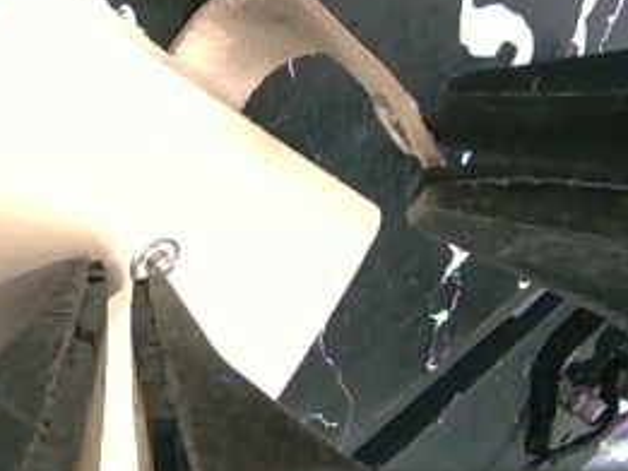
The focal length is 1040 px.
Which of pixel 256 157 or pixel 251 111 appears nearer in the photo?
pixel 256 157

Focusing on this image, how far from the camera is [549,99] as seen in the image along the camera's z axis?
0.13 metres

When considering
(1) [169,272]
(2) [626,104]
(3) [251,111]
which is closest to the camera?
(2) [626,104]

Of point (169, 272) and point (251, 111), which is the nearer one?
point (169, 272)

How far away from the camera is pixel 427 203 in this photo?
0.14m

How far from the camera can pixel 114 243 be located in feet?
0.47

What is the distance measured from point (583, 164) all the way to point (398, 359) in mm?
142

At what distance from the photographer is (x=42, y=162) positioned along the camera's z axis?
0.417ft

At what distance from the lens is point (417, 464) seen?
0.33 m

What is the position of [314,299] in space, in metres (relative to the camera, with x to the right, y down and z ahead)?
(-0.001, 0.011, 0.191)

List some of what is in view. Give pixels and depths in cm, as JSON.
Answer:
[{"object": "card holder", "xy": [95, 118], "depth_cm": 13.0}]

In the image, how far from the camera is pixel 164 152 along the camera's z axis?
143 millimetres

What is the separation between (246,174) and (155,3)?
29 millimetres

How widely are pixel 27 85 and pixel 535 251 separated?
0.210 ft

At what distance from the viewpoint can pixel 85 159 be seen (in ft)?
0.43

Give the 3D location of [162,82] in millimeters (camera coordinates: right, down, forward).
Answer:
(-20, -20, 137)

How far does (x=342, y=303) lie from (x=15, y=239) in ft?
0.39

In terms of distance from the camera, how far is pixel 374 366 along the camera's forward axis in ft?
0.88
